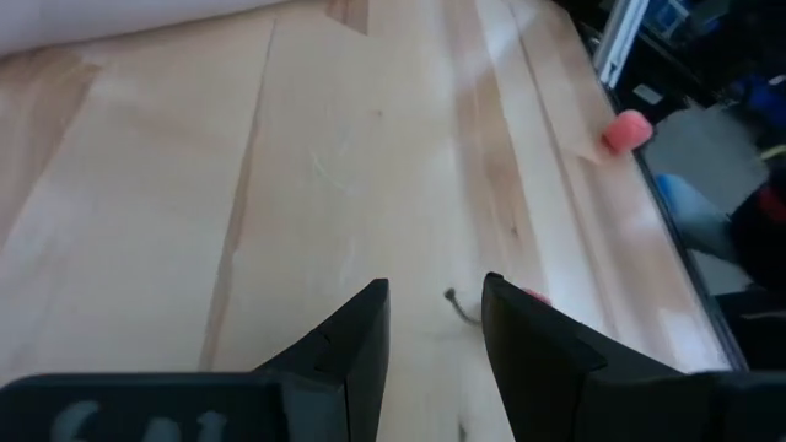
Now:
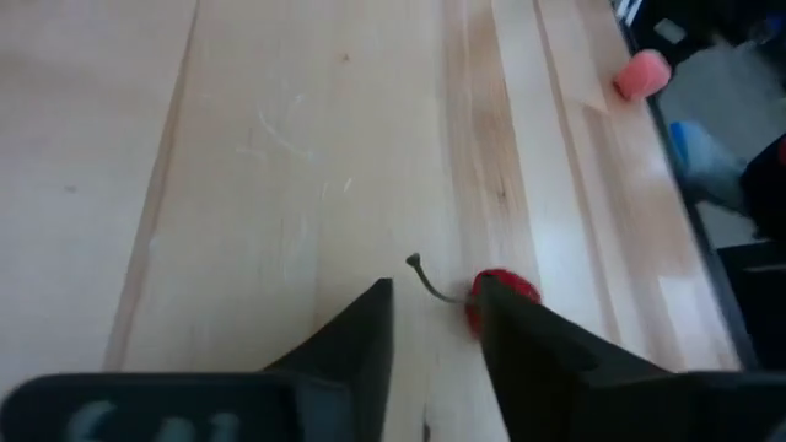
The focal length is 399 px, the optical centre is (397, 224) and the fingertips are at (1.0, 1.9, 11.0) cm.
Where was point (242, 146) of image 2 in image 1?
[301, 181]
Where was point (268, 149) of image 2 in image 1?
[321, 185]
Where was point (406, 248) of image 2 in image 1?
[435, 275]
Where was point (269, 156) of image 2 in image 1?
[322, 191]
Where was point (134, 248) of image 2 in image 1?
[221, 259]
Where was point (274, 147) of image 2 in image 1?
[326, 184]
